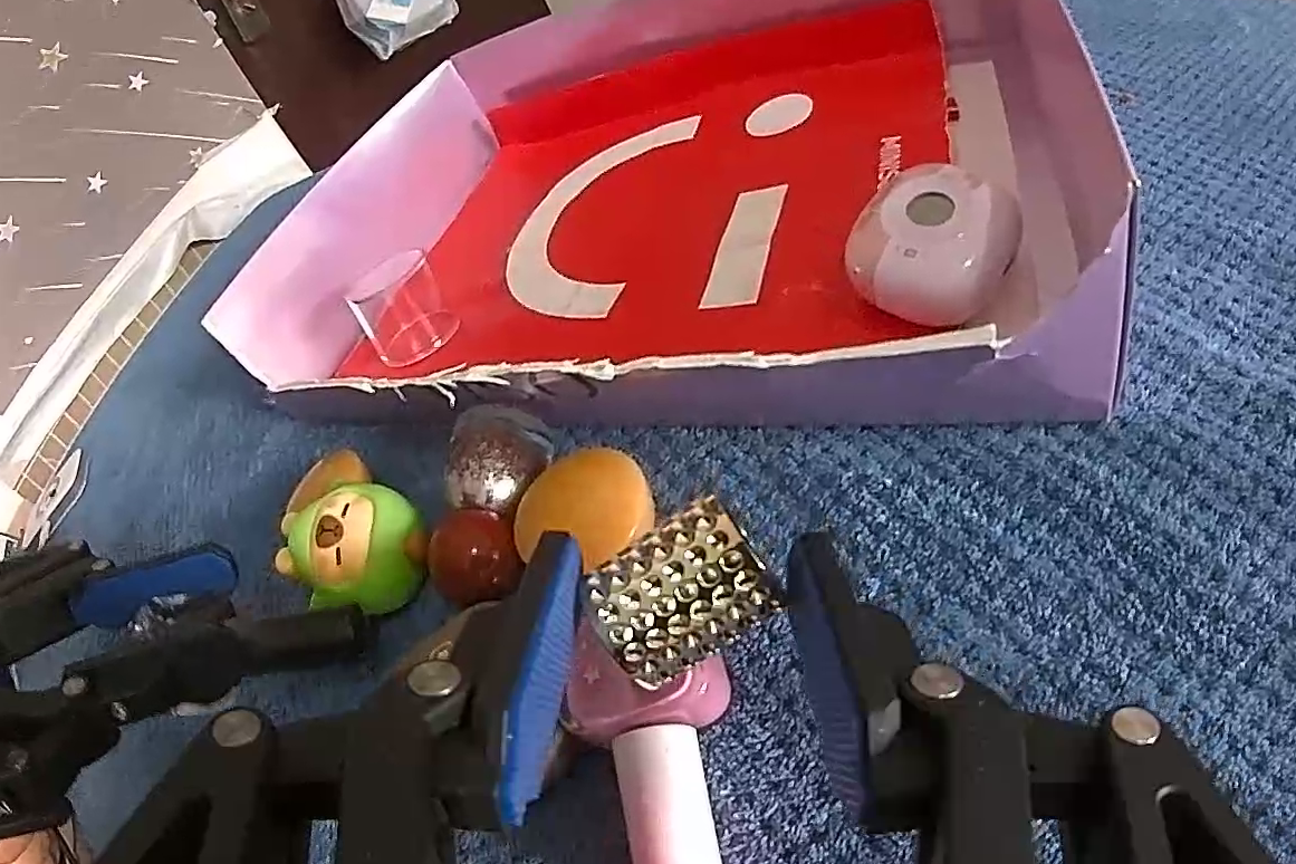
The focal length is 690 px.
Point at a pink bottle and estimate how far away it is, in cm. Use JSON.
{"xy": [652, 729], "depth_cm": 12.0}
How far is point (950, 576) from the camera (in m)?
0.132
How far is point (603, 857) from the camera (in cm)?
11.7
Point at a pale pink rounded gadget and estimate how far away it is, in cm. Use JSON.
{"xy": [937, 236], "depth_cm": 16.6}
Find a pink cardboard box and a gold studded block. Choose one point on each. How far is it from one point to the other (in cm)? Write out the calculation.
Pink cardboard box: pixel (1036, 125), depth ≈ 21.8 cm
Gold studded block: pixel (689, 588), depth ≈ 11.1 cm
Gap in the image plane ≈ 18.4 cm
Depth gap = 21.8 - 11.1 = 10.7 cm
Distance = √(gap in the image plane² + depth gap²) = √(18.4² + 10.7²) = 21.3 cm
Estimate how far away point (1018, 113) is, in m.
0.228
